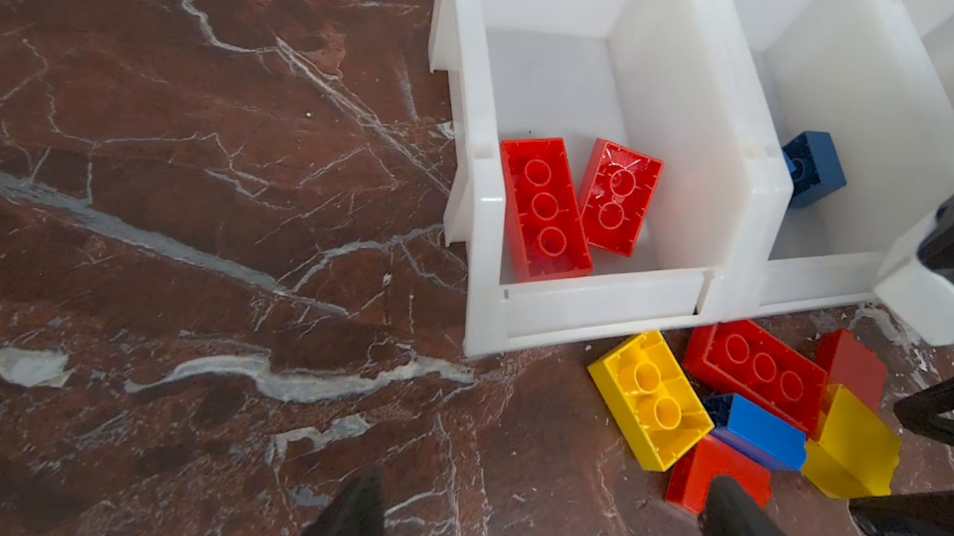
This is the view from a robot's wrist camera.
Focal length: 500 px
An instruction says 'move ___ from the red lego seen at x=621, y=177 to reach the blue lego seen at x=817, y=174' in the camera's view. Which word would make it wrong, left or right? left
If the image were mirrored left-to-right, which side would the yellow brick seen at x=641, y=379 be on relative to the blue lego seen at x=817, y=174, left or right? right
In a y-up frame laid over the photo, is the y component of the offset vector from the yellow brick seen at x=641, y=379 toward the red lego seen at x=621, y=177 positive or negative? positive
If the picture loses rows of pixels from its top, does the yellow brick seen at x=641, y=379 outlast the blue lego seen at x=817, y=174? yes
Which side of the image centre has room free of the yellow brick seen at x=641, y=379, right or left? left
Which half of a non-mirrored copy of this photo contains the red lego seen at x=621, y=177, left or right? right
